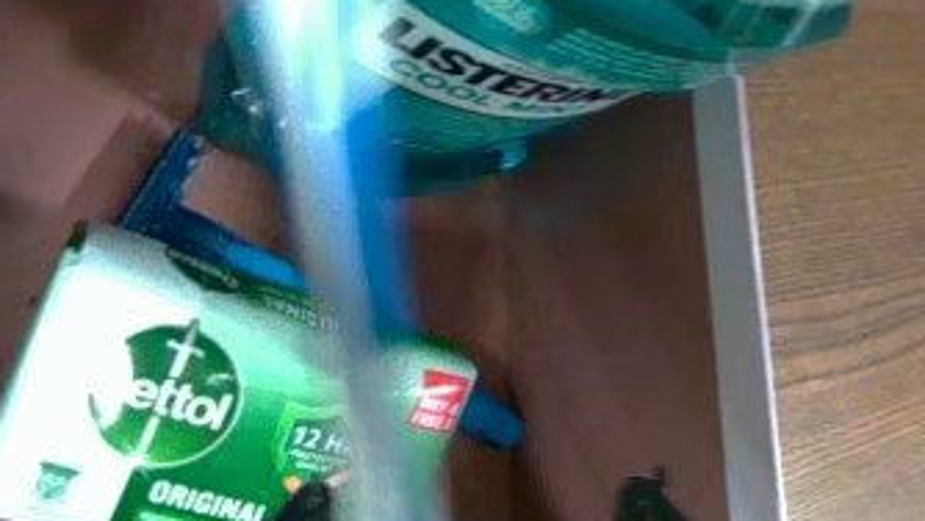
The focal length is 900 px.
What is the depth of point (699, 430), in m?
0.183
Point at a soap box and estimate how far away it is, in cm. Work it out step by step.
Location: (170, 419)
Edges: (19, 363), (342, 470)
Size in the image = √((342 − 19)² + (470 − 363)²) = 340 px
Real size ≈ 6.5 cm
Distance = focal length × real size ÷ size in the image = 900 × 6.5 ÷ 340 = 17.2 cm
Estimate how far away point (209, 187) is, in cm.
21.7
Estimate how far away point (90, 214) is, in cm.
20.2
